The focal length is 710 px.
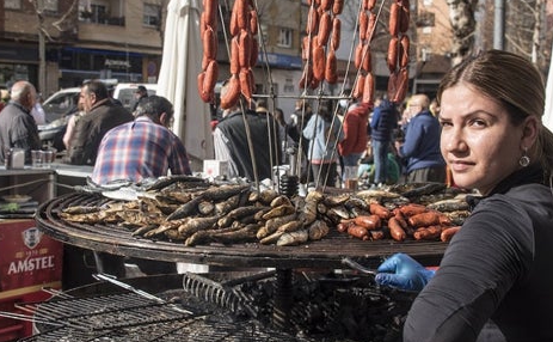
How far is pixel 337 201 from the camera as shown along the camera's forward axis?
366 cm

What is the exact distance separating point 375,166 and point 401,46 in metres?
8.55

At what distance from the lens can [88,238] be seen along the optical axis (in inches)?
119

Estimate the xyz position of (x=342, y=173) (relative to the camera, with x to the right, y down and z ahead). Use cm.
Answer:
(122, 6, 1308)

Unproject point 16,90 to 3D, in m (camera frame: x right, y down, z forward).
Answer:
(-3.23, -1.00, 8.79)

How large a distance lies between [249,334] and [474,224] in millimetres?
2068

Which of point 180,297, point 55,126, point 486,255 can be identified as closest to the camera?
point 486,255

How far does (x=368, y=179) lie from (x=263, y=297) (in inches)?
352

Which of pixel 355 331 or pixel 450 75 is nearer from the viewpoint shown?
pixel 450 75

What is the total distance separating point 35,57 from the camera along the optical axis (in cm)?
3270

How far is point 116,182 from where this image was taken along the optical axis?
4599 millimetres

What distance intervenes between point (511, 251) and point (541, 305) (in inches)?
8.2

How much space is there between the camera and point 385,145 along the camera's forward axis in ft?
41.6

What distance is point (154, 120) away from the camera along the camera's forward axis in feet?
20.5

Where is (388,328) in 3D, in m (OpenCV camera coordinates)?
(0.59, 0.83, 3.74)

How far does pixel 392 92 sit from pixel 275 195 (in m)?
1.48

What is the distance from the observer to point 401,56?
4.52 meters

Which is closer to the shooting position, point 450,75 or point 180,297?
point 450,75

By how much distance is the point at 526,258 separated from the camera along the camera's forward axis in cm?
163

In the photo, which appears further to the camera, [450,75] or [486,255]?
[450,75]

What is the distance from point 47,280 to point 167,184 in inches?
103

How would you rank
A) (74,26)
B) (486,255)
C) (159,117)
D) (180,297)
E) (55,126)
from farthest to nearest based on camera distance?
1. (74,26)
2. (55,126)
3. (159,117)
4. (180,297)
5. (486,255)

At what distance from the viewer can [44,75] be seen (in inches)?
1238
